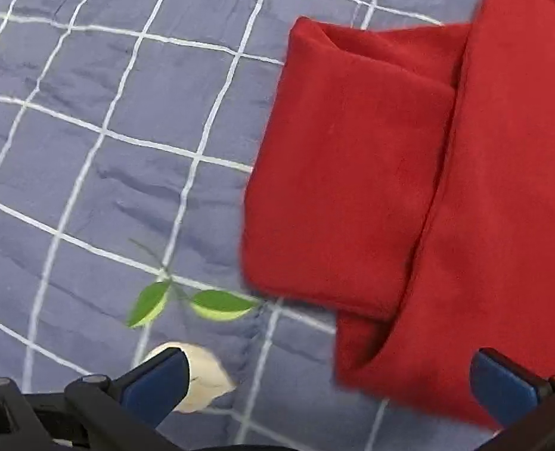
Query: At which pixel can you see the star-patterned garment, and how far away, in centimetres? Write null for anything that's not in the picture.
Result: null
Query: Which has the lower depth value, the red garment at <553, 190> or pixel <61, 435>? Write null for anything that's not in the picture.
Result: Pixel <61, 435>, I think.
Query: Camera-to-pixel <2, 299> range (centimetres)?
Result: Looks like 23.6 centimetres.
